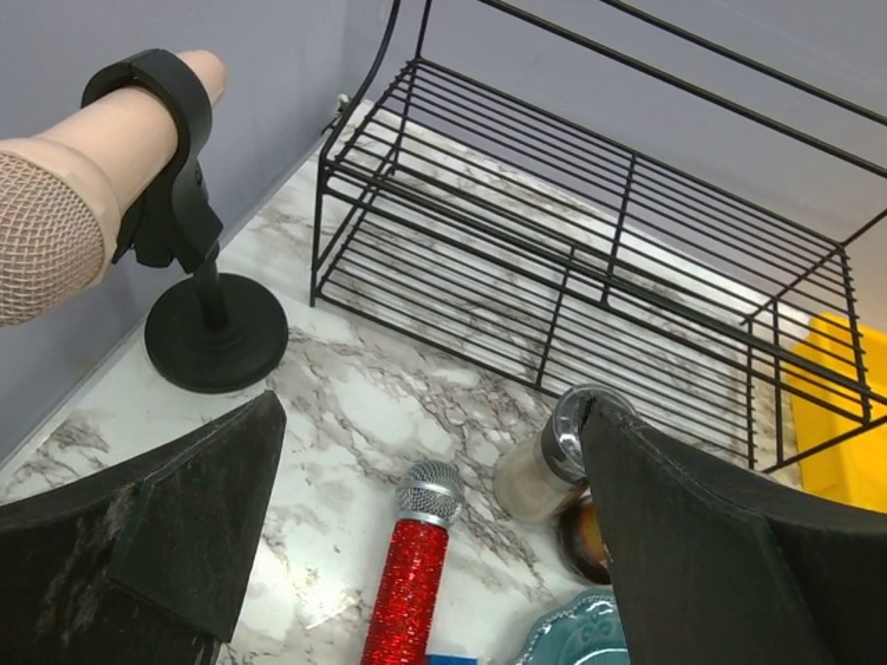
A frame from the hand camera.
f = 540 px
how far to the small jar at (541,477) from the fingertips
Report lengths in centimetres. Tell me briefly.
The small jar at (541,477) sits 24.6 cm from the gripper's fingertips.
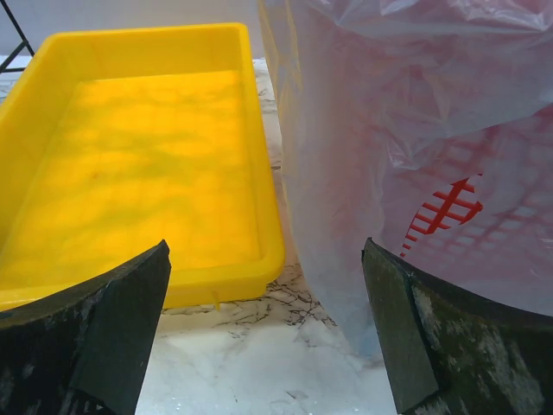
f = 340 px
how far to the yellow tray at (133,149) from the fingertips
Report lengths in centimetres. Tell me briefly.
The yellow tray at (133,149) sits 28.3 cm from the gripper's fingertips.
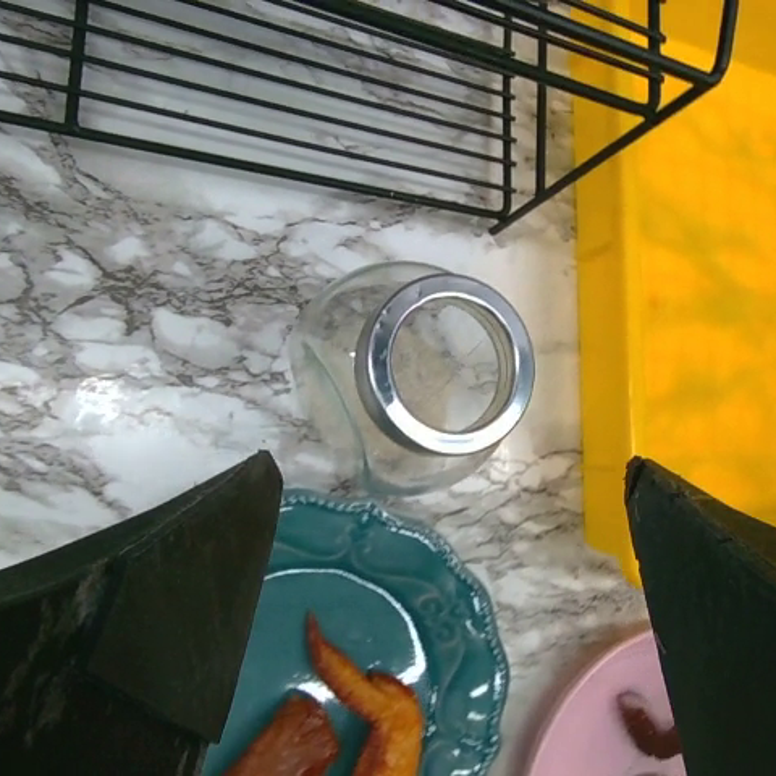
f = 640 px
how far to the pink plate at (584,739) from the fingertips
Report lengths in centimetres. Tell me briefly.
The pink plate at (584,739) sits 29.1 cm from the gripper's fingertips.
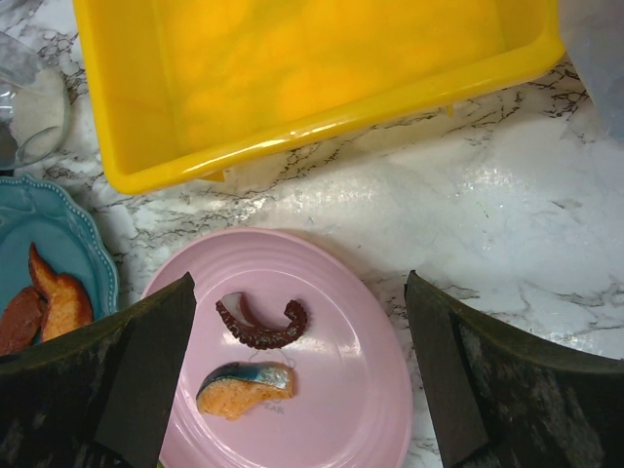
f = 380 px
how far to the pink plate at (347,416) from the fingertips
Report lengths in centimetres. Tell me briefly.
The pink plate at (347,416) sits 14.1 cm from the gripper's fingertips.
